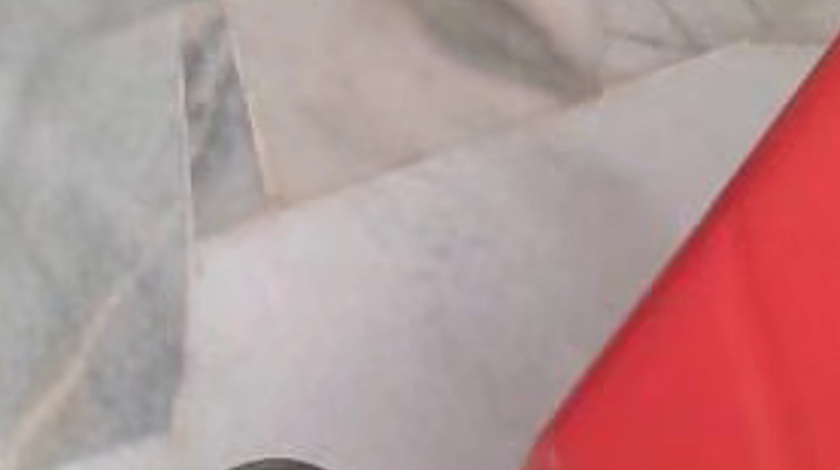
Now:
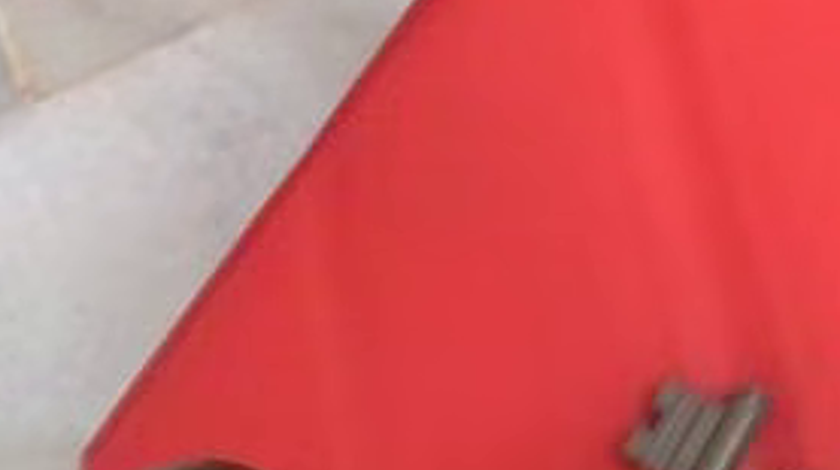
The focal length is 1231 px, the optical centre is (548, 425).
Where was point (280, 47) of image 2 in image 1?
[499, 177]
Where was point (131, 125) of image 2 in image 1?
[364, 234]
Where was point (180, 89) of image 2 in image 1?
[409, 207]
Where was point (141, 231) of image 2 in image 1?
[364, 323]
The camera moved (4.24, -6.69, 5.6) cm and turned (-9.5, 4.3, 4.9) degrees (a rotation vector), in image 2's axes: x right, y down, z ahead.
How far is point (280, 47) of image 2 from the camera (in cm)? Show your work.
Match in image 1: (499, 177)
Lens distortion: small
Without the rotation = (499, 177) rotated by (9.5, -4.3, -4.9) degrees = (370, -38)
Shift in x = 370 - 280 = 90 px
Pixels from centre = 370 - 548 = -178 px
Depth = (focal length · move right - pixels from centre · move ahead) / shift = (1231 · 4.24 - (-178) · 5.6) / 90 = (5219.44 - (-996.8)) / 90 = 6216.24 / 90 = 69.1 cm
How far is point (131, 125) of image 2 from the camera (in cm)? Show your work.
Match in image 1: (364, 234)
Lens distortion: small
Without the rotation = (364, 234) rotated by (9.5, -4.3, -4.9) degrees = (233, 35)
Shift in x = 233 - 131 = 102 px
Pixels from centre = 233 - 548 = -315 px
Depth = (focal length · move right - pixels from centre · move ahead) / shift = (1231 · 4.24 - (-315) · 5.6) / 102 = (5219.44 - (-1764)) / 102 = 6983.44 / 102 = 68.5 cm
